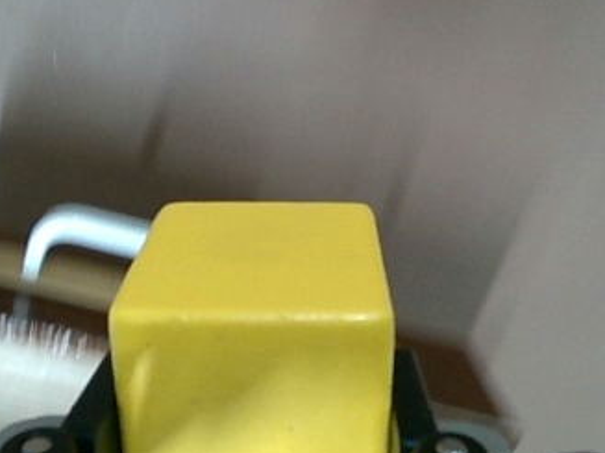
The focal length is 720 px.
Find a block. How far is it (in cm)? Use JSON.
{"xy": [254, 361], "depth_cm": 14.0}
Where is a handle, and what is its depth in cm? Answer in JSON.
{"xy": [84, 232], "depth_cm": 32.3}
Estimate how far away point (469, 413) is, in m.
0.329
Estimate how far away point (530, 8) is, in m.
0.466
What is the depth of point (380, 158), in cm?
49.3
